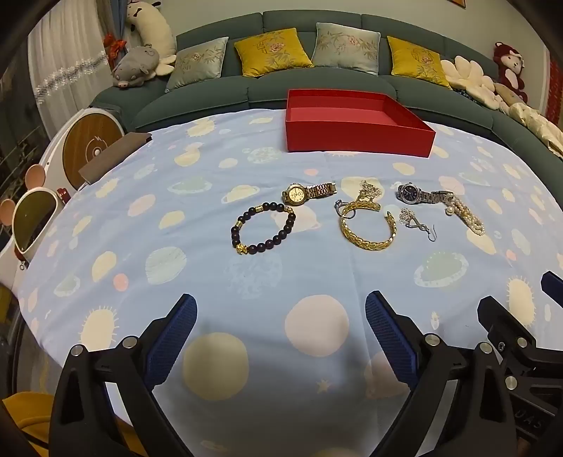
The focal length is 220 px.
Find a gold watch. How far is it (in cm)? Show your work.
Location: (307, 192)
Edge pixels: (281, 195), (335, 193)
Apparent size = sqrt((335 - 281)^2 + (195 - 193)^2) = 54 px
True size ≈ 6.2 cm
Depth = focal length * true size / apparent size = 220 * 6.2 / 54 = 25.3 cm
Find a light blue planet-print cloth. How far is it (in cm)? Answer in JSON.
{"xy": [176, 218], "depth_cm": 23.6}
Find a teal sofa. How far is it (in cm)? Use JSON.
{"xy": [334, 81], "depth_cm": 80.9}
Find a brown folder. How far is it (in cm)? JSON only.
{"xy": [116, 154], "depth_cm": 40.2}
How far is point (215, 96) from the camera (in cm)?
86.4
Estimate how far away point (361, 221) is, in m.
0.209
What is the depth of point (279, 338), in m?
0.144
